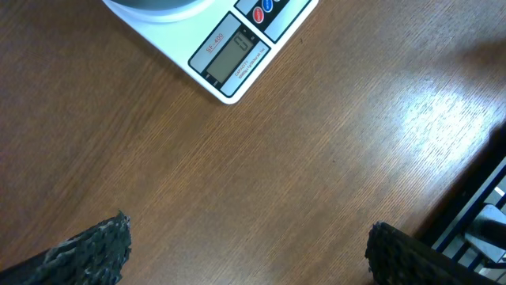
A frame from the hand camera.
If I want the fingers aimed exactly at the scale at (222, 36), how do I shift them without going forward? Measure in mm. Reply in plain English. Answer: Needs 31 mm left and 55 mm up to point at the scale.
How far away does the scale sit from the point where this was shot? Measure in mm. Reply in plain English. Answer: 256 mm.
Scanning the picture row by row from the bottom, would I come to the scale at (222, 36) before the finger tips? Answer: No.
